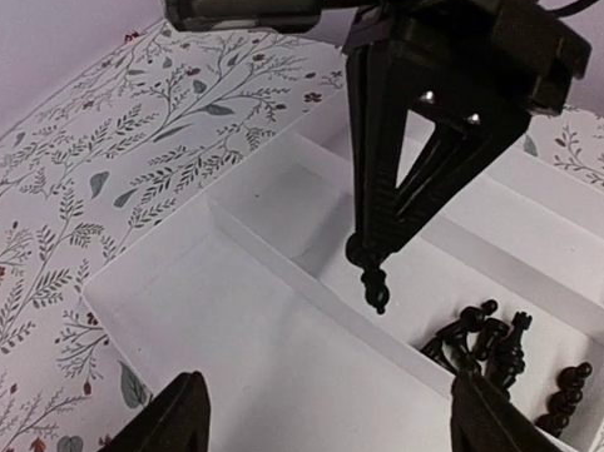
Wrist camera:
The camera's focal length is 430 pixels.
Report the depth value at the black pawn near (495, 329). (in meters) Number only.
Answer: 0.214
Lining up with the floral cloth near (33, 388) — what's the left/right and up/down move for the gripper, in meters? Number only. Count right and up as positive.
Answer: (-0.189, -0.122)
Are my fingertips within 0.1 m of the white tray near (241, 291)?
Answer: No.
By how much should the gripper move forward to bring its tips level with the floral cloth near (33, 388), in meters? Number only.
Answer: 0.065
